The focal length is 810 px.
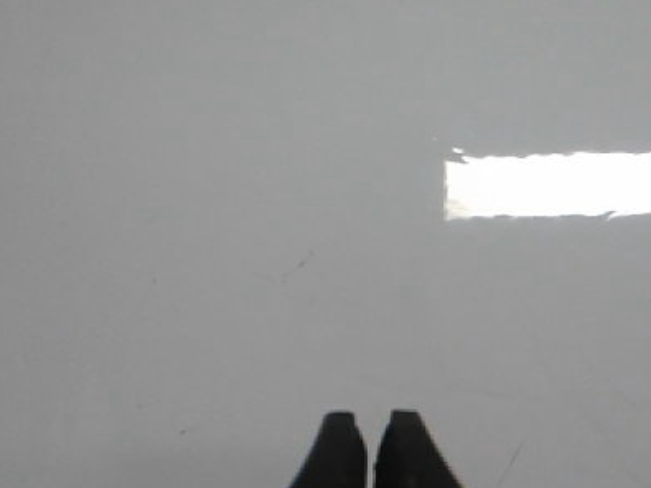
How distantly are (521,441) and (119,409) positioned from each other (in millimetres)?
140

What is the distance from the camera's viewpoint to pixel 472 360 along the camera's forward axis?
0.289m

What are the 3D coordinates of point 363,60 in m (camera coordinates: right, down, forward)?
(0.016, -0.077, 0.339)

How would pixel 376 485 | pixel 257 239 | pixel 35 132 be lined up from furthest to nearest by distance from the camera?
pixel 35 132, pixel 257 239, pixel 376 485

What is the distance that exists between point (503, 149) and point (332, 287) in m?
0.089

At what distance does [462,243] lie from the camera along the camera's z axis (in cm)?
30.6

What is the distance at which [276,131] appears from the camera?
32.9cm

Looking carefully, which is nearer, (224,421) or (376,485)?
(376,485)

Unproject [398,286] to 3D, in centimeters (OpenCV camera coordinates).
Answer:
(2.7, 1.6, 30.1)

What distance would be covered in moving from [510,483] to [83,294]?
0.168 meters

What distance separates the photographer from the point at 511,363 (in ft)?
0.943

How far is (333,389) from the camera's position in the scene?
28.9 cm

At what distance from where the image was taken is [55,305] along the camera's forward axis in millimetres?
306

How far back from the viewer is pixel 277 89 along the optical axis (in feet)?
1.104

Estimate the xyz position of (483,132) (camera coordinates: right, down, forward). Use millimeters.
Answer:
(64, -45, 323)

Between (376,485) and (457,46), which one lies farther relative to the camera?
(457,46)

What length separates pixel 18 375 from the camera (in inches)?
11.71

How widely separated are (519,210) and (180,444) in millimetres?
151

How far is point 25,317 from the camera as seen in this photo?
12.02 inches

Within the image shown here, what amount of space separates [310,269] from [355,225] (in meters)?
0.025

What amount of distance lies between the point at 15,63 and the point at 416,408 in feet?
0.715

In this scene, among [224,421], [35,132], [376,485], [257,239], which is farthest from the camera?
[35,132]

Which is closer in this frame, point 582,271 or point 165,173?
point 582,271
